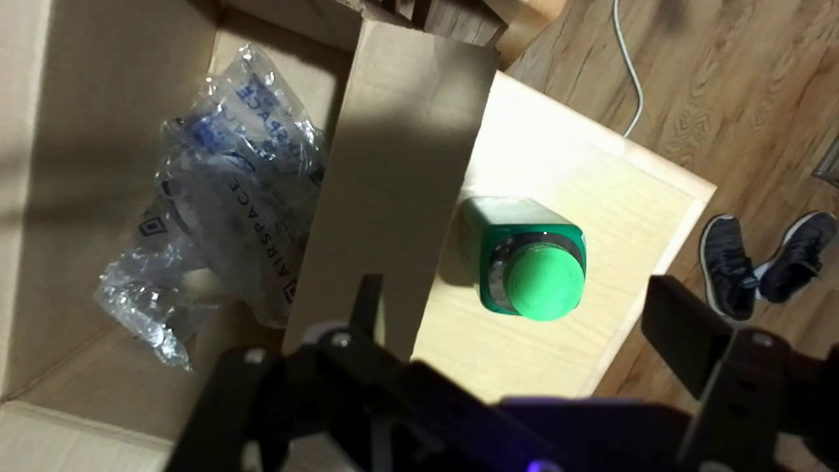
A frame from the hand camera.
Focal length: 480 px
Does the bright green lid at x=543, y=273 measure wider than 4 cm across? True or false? true
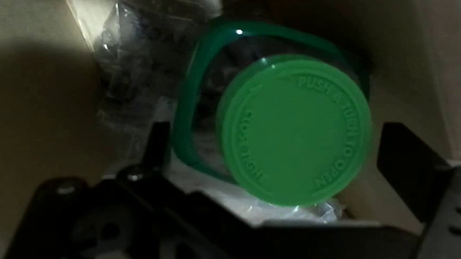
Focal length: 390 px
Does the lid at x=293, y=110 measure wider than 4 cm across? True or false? true
